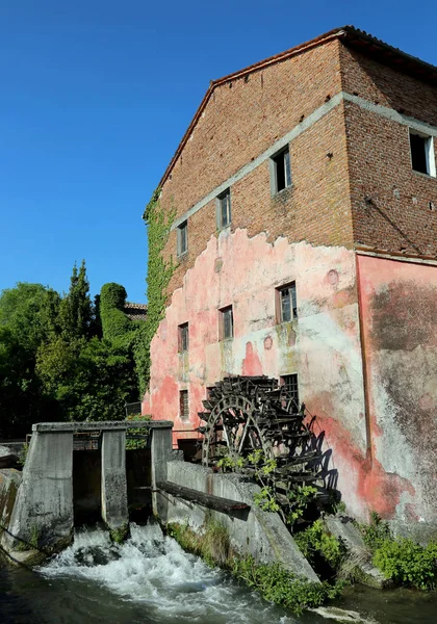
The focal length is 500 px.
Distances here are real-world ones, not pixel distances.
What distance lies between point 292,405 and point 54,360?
12717 mm

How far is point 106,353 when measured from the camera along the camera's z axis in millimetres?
20891

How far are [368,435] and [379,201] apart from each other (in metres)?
4.56

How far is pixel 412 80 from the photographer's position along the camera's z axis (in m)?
11.2

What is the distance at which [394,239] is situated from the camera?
1002 cm

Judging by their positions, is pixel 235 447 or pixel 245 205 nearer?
pixel 235 447

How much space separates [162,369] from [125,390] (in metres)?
4.61

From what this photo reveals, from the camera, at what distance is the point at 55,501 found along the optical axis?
9477mm

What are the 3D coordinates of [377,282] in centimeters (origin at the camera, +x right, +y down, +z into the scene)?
(286, -53, 908)

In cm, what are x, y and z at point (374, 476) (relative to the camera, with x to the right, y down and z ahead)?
(263, 279, 853)

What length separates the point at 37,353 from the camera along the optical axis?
68.9ft

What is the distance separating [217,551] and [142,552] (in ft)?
5.56

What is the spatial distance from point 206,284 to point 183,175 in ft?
13.8

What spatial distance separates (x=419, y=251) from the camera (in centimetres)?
1031

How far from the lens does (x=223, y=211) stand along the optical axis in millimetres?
14172

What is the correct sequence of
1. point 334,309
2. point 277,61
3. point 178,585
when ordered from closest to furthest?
point 178,585 < point 334,309 < point 277,61

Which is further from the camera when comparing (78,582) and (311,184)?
(311,184)

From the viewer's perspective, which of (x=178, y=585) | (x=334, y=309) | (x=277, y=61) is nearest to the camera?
(x=178, y=585)

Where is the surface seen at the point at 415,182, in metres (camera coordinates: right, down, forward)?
(4.17, -2.74, 10.67)

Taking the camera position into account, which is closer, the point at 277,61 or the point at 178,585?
the point at 178,585

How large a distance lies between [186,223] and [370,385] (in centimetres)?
909

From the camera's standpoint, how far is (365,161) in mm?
10016

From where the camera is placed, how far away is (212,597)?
7254 millimetres
